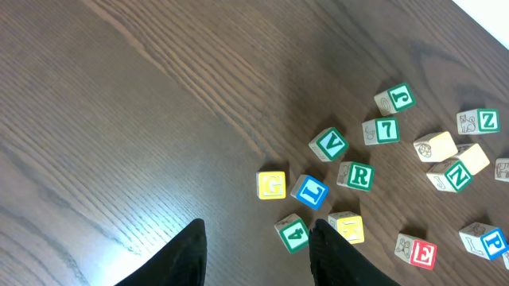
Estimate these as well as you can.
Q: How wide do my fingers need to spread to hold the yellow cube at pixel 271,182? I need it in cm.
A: roughly 3.2 centimeters
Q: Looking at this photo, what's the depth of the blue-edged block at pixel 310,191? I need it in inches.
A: roughly 11.6 inches
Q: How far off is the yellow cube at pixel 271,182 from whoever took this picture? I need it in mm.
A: roughly 291 millimeters
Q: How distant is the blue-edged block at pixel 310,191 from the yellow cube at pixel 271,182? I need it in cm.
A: roughly 4.6 centimeters
